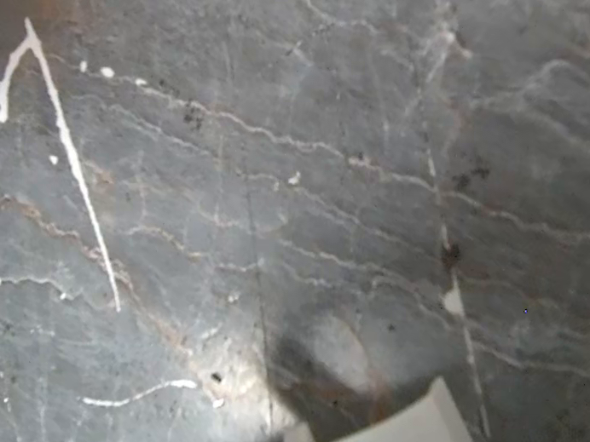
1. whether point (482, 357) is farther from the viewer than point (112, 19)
no
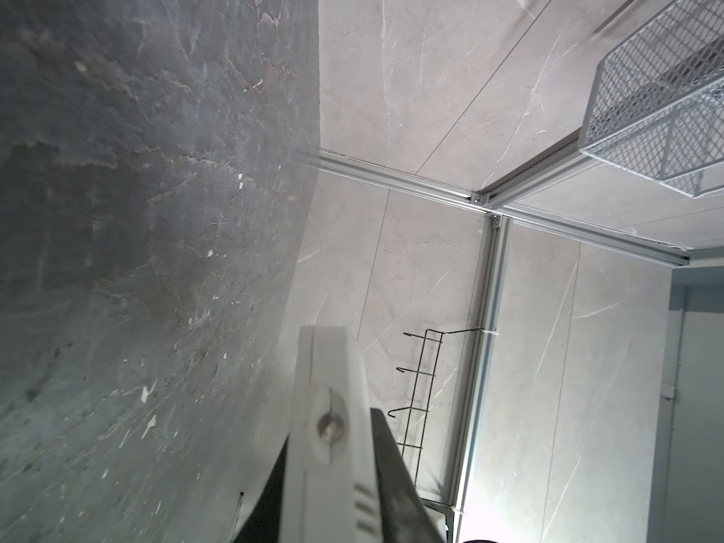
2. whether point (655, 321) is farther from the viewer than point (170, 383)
yes
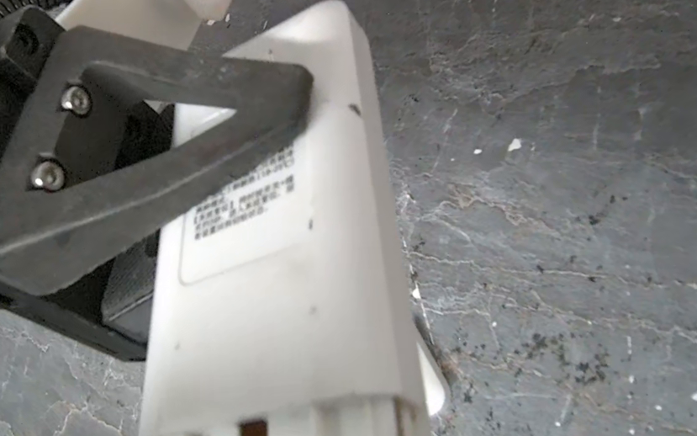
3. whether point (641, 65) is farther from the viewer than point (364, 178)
yes
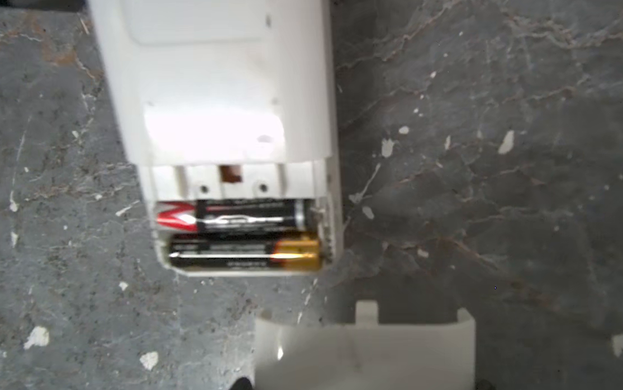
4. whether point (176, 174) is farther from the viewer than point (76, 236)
no
